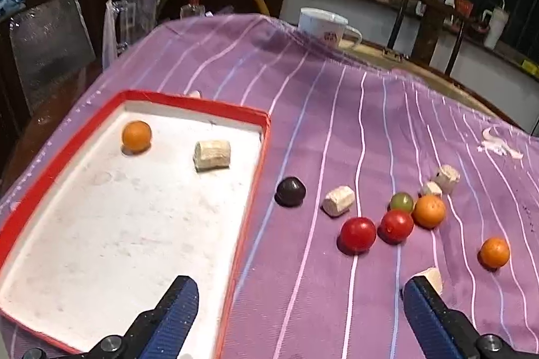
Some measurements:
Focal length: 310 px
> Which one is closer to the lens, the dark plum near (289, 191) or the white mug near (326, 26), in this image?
Looks like the dark plum.
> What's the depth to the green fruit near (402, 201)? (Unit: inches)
Maybe 12.2 inches.
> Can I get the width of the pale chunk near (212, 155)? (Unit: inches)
It's about 1.5 inches across.
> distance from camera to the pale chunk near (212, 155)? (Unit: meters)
I'd estimate 0.290 meters.
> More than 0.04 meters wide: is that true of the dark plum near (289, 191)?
no
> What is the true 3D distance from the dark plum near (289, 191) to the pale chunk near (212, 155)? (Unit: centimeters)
8.4 centimeters or so.
